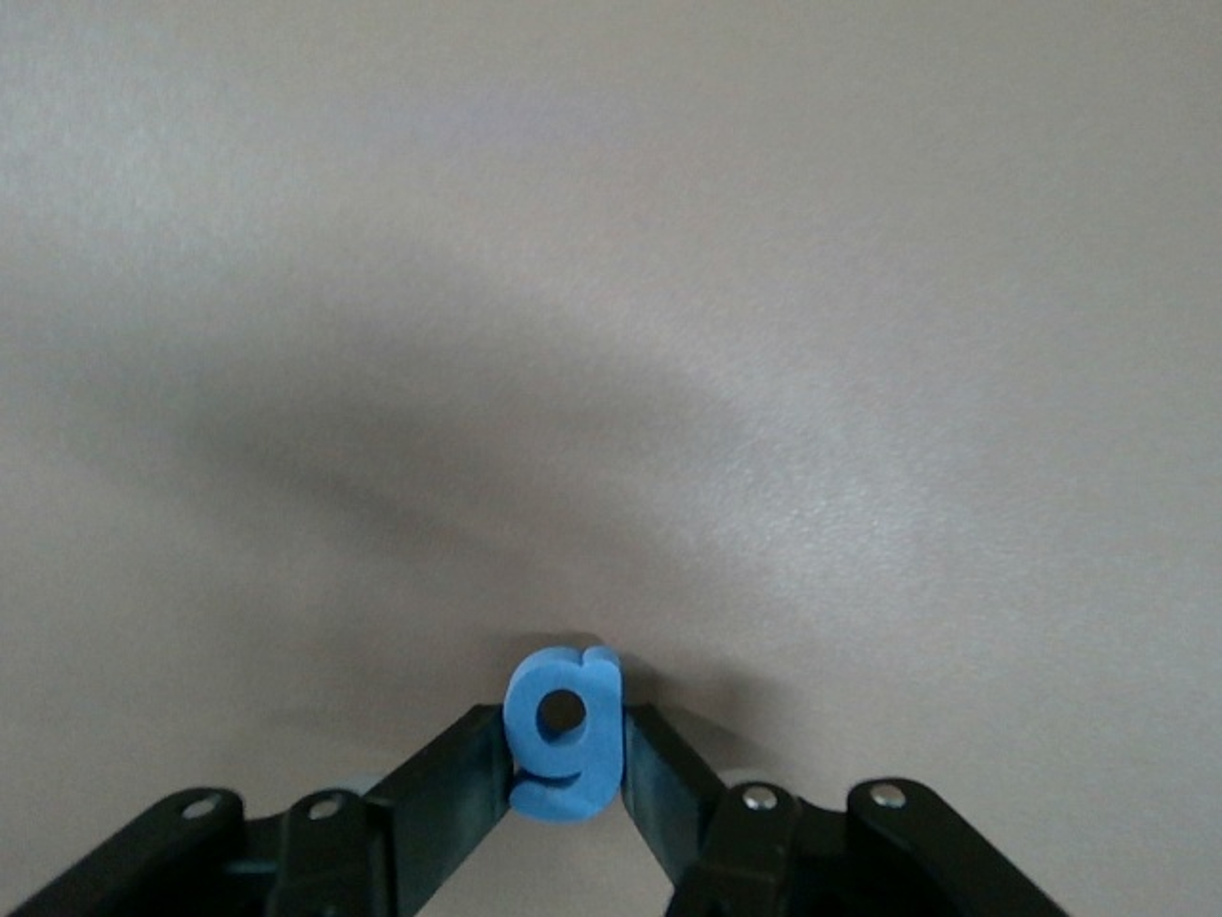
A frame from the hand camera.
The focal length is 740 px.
the thick blue g-shaped letter size along longest axis - 3.2 cm
estimated width of the thick blue g-shaped letter - 2.2 cm
the thick blue g-shaped letter observed depth - 14.3 cm
